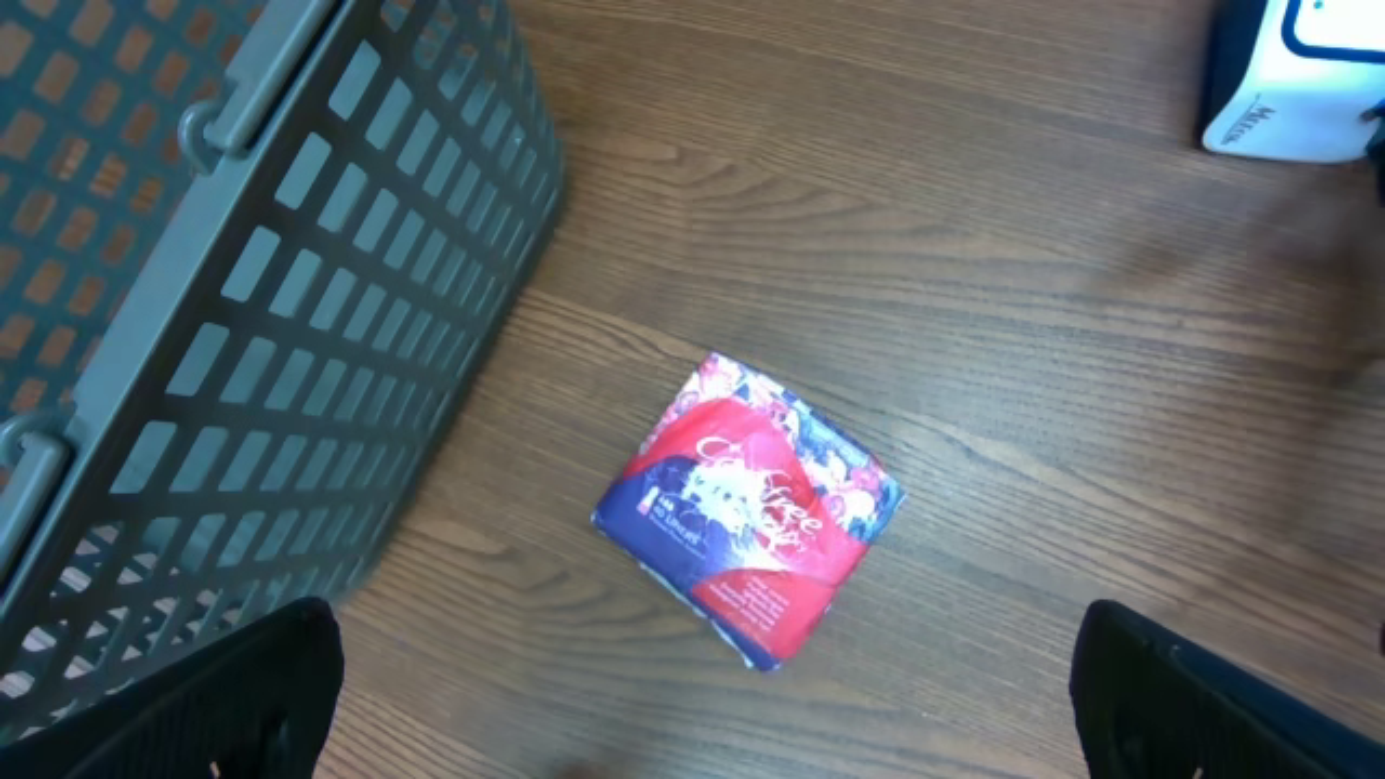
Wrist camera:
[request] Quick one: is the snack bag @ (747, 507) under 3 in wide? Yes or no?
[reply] no
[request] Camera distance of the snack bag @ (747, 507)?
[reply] 369 mm
